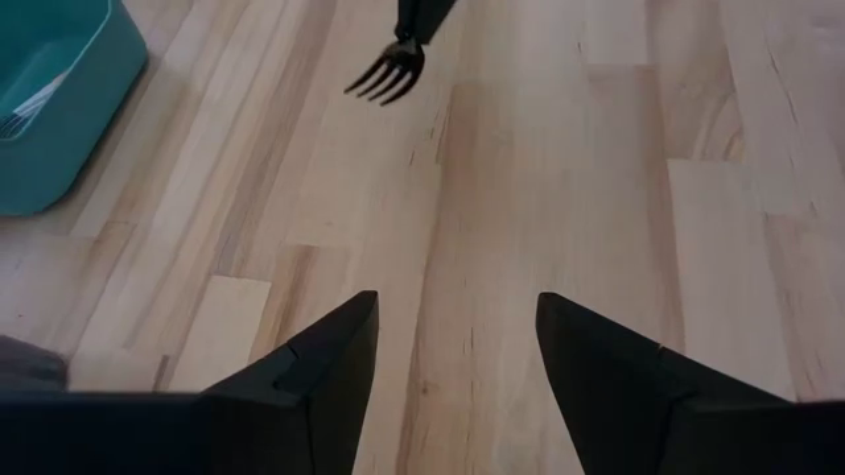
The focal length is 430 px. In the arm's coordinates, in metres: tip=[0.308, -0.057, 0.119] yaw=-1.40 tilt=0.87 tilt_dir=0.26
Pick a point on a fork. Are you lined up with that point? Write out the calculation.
Fork: pixel (390, 71)
Going straight down, the gripper lands at: (471, 399)
Error right in the picture ≈ -0.031 m
Error up in the picture ≈ 0.135 m
Picture right, in the arm's axes = (cos(yaw), sin(yaw)) = (cos(-1.40), sin(-1.40)) = (0.170, -0.985)
Picture up, in the arm's axes = (-sin(yaw), cos(yaw)) = (0.985, 0.170)
Move = error right × picture right + error up × picture up = -0.031 × (0.170, -0.985) + 0.135 × (0.985, 0.170) = (0.128, 0.053) m
Target = tip + move = (0.308, -0.057) + (0.128, 0.053) = (0.436, -0.004) m
Length of the move = √(0.128² + 0.053²) = 0.139 m
Lined up (within 0.02 m)? 0.139 ≥ 0.02, so no
